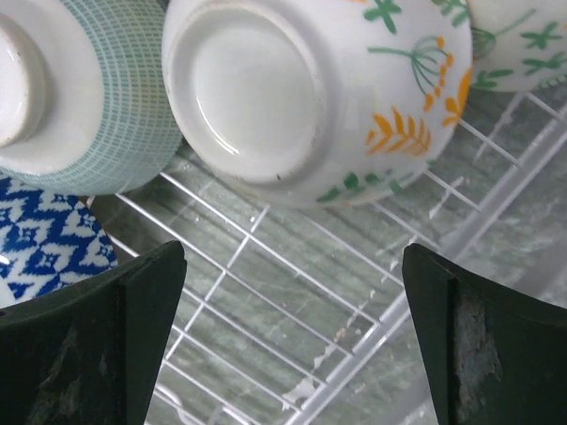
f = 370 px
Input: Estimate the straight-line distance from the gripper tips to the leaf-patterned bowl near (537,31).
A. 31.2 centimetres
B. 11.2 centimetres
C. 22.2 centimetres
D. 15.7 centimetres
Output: B
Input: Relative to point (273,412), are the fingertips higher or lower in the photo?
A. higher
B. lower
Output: A
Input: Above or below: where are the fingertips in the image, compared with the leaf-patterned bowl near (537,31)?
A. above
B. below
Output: B
